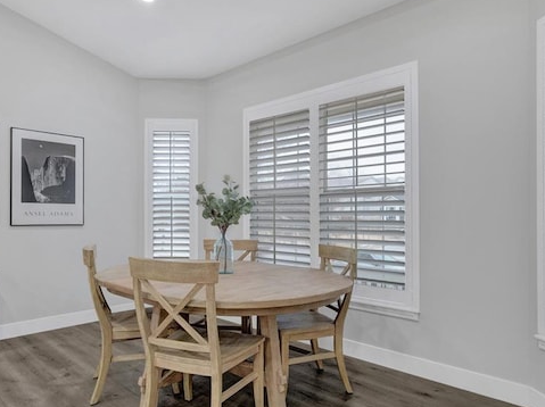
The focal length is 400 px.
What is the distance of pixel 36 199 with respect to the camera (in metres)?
3.94

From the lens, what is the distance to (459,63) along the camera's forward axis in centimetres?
283

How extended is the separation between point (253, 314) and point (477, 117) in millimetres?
1994

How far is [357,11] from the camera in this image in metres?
3.29

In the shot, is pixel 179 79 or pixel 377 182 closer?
pixel 377 182

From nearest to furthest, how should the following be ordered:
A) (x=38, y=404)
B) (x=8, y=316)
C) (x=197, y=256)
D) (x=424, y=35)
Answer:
1. (x=38, y=404)
2. (x=424, y=35)
3. (x=8, y=316)
4. (x=197, y=256)

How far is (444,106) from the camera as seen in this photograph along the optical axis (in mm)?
2892

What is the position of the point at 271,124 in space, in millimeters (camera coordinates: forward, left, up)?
(4096, 17, 803)

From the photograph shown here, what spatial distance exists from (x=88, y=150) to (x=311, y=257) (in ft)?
8.92

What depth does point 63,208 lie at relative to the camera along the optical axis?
413cm

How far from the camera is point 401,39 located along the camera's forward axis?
3.14m

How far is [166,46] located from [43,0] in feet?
3.69

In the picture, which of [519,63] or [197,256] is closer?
[519,63]

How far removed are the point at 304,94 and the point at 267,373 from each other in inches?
98.7

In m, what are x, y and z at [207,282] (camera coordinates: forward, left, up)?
(1.82, 0.30, -0.37)

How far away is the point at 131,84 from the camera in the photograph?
15.6 ft

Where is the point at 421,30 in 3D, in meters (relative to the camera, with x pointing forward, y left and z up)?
(3.02, -1.09, 1.27)

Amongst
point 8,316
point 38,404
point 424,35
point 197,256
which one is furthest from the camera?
point 197,256

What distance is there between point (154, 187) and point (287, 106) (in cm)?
195

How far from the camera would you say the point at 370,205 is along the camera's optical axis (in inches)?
128

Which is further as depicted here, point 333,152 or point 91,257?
point 333,152

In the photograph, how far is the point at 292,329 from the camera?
249cm

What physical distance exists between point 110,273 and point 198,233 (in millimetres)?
2129
